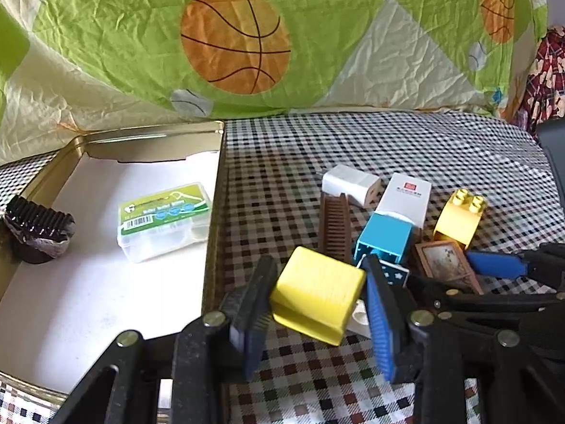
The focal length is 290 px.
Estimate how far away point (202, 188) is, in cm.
22.5
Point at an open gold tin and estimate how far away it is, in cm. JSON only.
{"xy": [216, 197], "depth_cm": 18.9}
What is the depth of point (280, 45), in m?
0.376
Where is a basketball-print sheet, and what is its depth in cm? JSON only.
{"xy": [235, 38], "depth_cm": 34.6}
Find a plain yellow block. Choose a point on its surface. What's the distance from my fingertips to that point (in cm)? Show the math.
Where the fingertips would meet: pixel (317, 265), depth ~ 13.1 cm
Plain yellow block: pixel (317, 300), depth ~ 9.6 cm
Forward = object depth - fingertip depth = 9.6 - 13.1 = -3.5 cm
Right of the fingertips ~ 0.0 cm
Down from the fingertips ~ 0.4 cm
Distance = sqrt(forward**2 + right**2 + down**2) = sqrt((-3.5)**2 + 0.0**2 + 0.4**2) = 3.5 cm
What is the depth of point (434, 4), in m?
0.420
